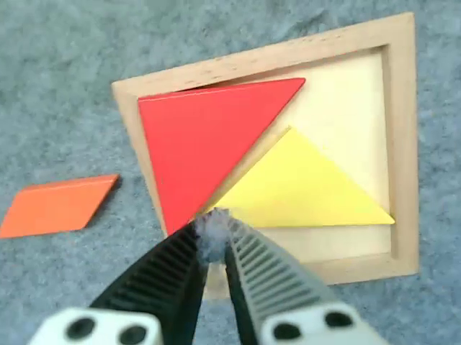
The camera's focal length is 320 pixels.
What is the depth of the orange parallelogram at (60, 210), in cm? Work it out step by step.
Real size: about 2.6 cm
Opposite edges: (56, 181), (63, 231)
Size in pixels = sqrt((63 - 56)^2 + (231 - 181)^2) = 50 px
Depth = focal length * real size / size in pixels = 320 * 2.6 / 50 = 16.6 cm
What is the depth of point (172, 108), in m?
0.14
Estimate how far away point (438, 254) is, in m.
0.17
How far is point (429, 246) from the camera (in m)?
0.17
